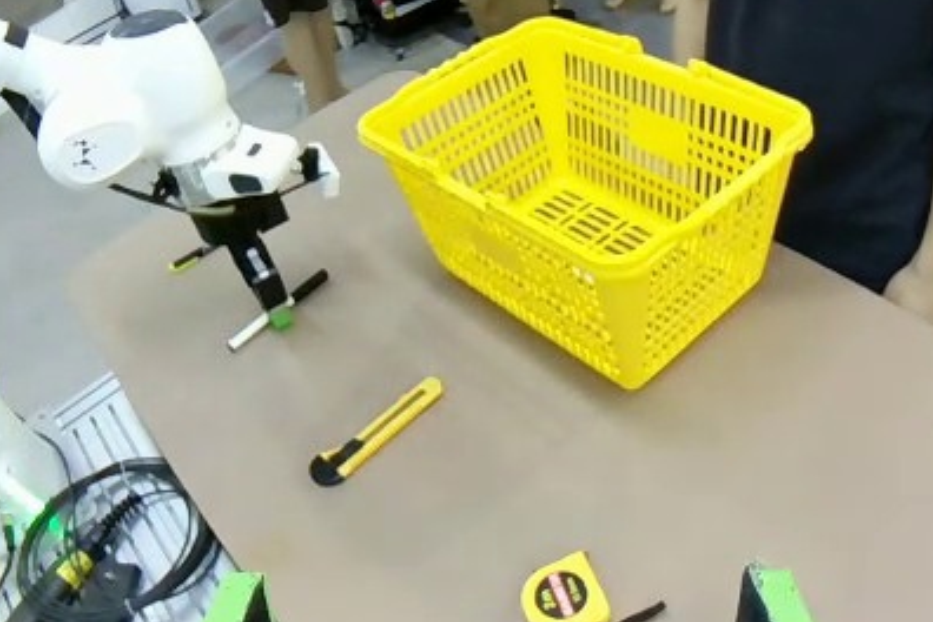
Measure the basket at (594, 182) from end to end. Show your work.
Physical size ≈ 36.7 cm
Opposite edges: (441, 68), (758, 276)
Apparent size = √((758 − 441)² + (276 − 68)²) = 379 px
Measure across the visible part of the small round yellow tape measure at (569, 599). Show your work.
Physical size ≈ 5.8 cm
Opposite edges: (527, 621), (599, 585)
Apparent size = √((599 − 527)² + (621 − 585)²) = 80 px
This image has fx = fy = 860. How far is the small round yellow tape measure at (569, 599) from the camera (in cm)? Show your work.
Depth = focal length × physical size ÷ apparent size = 860 × 5.8 ÷ 80 = 62.4 cm
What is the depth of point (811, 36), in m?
0.760
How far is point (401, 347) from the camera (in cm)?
83.6
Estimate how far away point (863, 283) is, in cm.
92.4
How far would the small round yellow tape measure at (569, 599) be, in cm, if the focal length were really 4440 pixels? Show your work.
Depth = focal length × physical size ÷ apparent size = 4440 × 5.8 ÷ 80 = 321.9 cm
